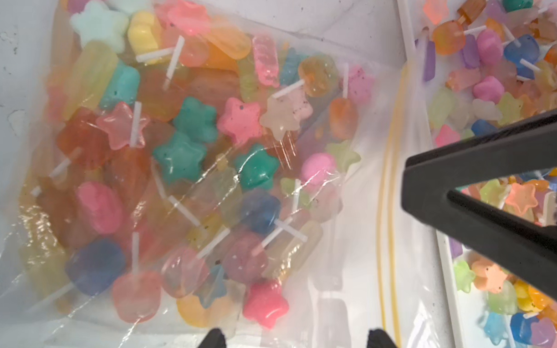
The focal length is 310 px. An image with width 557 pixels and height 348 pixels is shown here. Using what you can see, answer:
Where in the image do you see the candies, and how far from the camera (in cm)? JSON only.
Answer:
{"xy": [179, 150], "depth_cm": 15.2}

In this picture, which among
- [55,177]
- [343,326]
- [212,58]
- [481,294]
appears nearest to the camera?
[55,177]

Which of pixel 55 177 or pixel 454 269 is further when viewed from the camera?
pixel 454 269

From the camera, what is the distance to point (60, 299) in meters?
0.15

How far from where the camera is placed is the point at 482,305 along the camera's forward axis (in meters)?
0.21

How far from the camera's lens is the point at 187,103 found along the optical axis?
0.510 feet

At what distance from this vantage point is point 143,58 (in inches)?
5.84

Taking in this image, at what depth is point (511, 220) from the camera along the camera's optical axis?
0.11m

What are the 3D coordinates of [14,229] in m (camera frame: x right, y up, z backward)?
(-0.118, -0.024, -0.148)

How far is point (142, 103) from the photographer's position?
0.489 feet

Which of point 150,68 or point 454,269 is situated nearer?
point 150,68

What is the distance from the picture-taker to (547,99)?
0.699 ft

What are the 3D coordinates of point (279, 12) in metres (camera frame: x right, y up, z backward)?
(0.002, 0.093, -0.188)

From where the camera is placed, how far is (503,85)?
0.709 ft

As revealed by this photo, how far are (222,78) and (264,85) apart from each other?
2.2 cm

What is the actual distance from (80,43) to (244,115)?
7.8 cm

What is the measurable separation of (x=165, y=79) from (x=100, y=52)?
28 millimetres

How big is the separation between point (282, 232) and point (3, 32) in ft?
0.52
